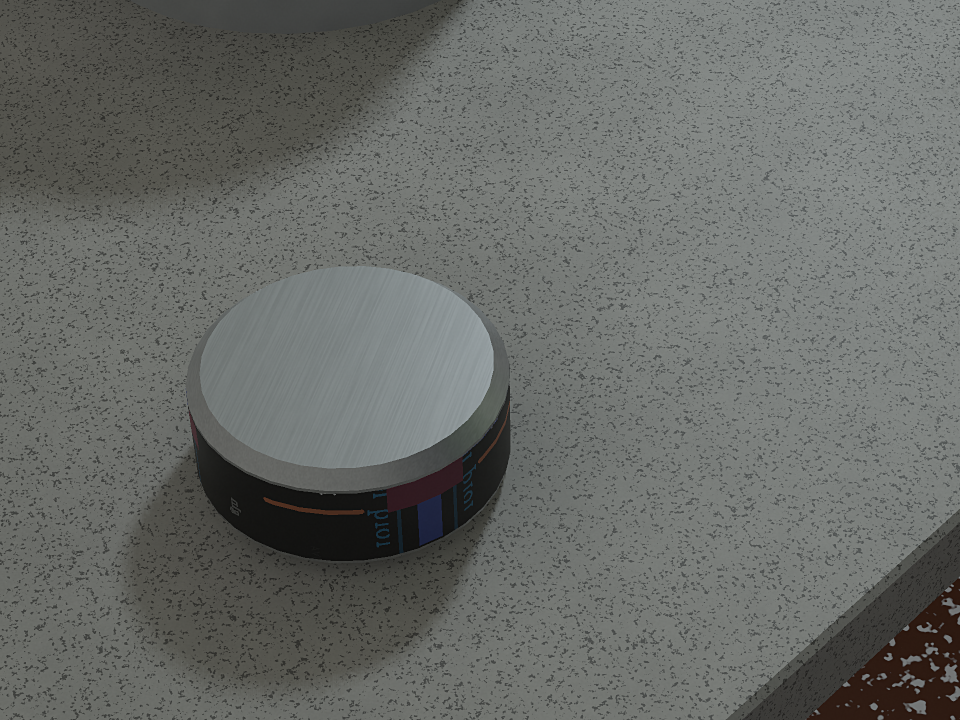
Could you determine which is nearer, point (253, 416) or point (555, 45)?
point (253, 416)

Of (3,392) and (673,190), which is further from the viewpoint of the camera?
(673,190)

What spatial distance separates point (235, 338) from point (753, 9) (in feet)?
0.83

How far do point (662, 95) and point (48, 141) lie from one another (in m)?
0.20

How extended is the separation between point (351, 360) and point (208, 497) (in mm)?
53

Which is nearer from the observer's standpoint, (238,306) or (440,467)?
(440,467)

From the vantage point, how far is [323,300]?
62.2 centimetres

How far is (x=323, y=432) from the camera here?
586 millimetres

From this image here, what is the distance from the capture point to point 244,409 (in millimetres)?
592

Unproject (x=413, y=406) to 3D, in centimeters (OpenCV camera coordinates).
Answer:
(-1.7, 1.2, 59.2)

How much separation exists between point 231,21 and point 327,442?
236 millimetres

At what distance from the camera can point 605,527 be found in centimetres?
60.8

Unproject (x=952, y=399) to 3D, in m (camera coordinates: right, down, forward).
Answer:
(0.131, 0.011, 0.640)

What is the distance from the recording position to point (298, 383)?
59.9 cm

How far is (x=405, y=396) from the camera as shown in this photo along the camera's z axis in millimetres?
595

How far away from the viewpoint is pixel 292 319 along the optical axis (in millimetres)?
617

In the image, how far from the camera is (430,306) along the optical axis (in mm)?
620
